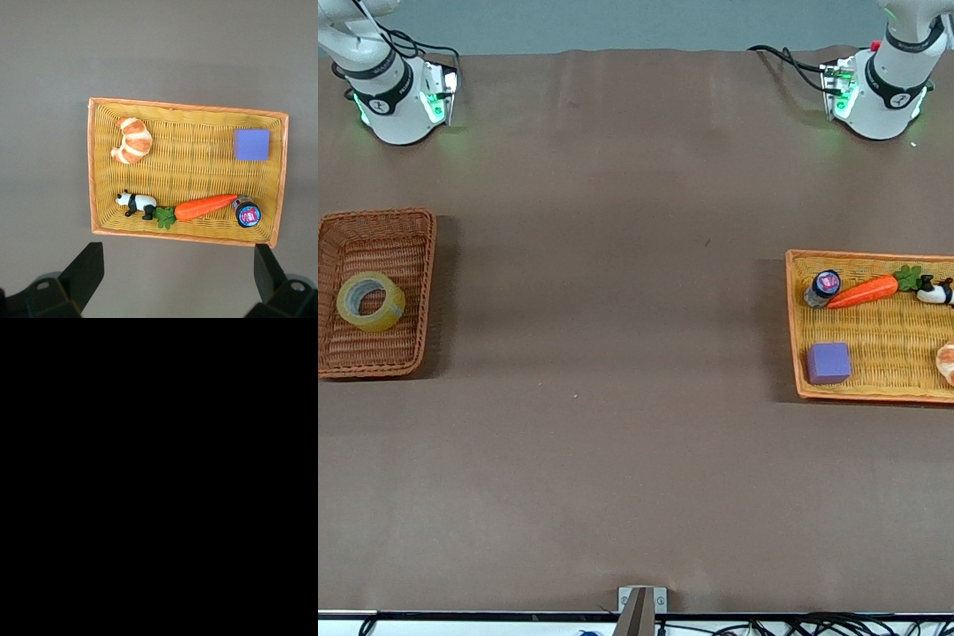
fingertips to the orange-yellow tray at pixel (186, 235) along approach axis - 37.0 cm
